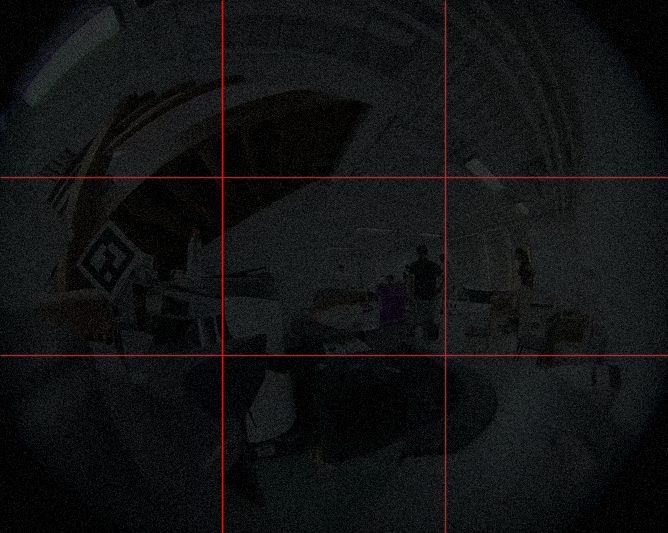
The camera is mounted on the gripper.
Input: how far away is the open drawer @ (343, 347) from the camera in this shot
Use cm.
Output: 56.3
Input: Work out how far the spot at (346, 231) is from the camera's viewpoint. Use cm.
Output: 468.5
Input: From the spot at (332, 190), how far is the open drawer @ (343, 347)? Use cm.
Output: 226.4
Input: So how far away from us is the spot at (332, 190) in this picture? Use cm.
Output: 232.0
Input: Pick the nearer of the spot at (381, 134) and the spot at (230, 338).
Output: spot at (230, 338)
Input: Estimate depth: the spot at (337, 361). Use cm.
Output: 42.5
